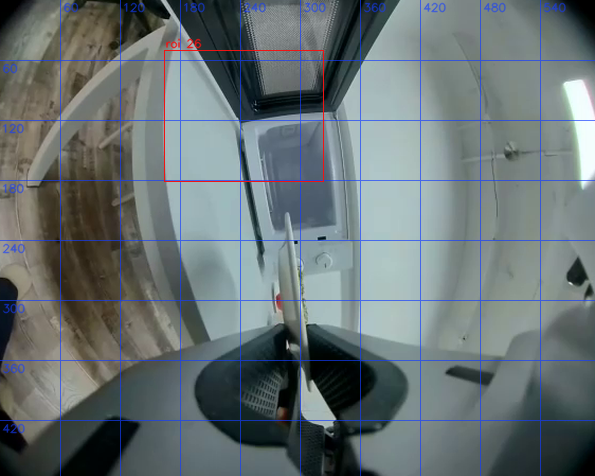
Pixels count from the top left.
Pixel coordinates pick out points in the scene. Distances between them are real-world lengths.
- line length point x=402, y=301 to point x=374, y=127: 190.2 cm
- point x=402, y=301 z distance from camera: 165.9 cm
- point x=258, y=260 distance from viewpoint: 42.9 cm
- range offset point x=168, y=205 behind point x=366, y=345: 4.3 cm
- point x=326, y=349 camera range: 7.8 cm
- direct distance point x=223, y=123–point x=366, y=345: 39.0 cm
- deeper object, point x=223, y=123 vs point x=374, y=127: point x=374, y=127
